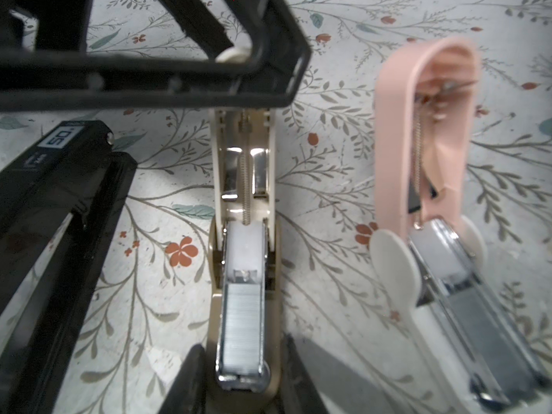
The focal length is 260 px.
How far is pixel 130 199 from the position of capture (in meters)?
0.137

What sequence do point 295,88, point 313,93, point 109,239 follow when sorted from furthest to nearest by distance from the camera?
point 313,93, point 109,239, point 295,88

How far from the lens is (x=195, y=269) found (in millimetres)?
117

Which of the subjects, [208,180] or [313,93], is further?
[313,93]

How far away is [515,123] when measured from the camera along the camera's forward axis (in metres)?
0.158

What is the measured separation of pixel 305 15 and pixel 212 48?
0.546ft

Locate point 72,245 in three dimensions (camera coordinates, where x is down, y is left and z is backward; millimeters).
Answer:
(17, 98, -115)

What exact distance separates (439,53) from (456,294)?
69 mm

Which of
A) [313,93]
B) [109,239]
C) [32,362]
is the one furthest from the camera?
[313,93]

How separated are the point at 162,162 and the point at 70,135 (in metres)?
0.048

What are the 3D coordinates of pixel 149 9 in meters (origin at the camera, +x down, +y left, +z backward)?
(-0.188, 0.130, -0.255)

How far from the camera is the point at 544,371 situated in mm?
85

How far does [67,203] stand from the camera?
10.3cm

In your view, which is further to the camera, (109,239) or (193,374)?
(109,239)

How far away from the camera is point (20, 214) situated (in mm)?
82

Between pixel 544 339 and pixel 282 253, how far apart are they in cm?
9.5

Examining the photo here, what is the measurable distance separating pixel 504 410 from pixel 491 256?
5.6 centimetres

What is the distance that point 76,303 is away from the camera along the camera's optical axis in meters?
0.105

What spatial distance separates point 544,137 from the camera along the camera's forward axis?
15.2 cm

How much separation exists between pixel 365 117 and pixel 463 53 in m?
0.091

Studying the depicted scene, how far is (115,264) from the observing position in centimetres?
11.8

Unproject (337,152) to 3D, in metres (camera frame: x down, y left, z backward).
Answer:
(-0.028, -0.033, -0.151)

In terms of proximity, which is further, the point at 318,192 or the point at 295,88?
the point at 318,192
